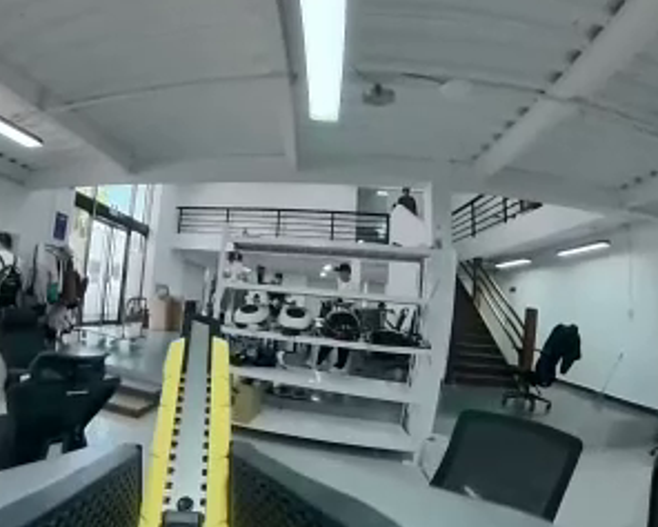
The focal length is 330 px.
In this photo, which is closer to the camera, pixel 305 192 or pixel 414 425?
pixel 414 425

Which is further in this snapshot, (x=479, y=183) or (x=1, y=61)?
(x=479, y=183)

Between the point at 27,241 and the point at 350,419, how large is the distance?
191.26 inches

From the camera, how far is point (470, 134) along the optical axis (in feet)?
10.254

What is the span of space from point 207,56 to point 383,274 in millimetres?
7359

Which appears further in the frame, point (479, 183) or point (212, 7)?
point (479, 183)

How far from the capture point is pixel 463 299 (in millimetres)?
7551

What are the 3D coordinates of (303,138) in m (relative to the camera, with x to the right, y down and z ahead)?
(-0.201, -1.209, 3.264)

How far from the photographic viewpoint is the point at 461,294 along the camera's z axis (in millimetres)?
7634

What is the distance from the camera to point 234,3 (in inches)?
60.30

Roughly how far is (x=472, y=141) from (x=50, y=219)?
5.588 metres

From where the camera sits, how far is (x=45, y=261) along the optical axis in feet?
11.828

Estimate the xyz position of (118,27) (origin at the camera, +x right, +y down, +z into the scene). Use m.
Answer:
(-1.099, -1.460, 1.498)

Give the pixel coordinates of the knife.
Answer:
(190,388)

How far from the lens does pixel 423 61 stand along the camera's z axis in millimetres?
2157

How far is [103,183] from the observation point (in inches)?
134.35

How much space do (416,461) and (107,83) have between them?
159.42 inches

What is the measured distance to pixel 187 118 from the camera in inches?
106.79
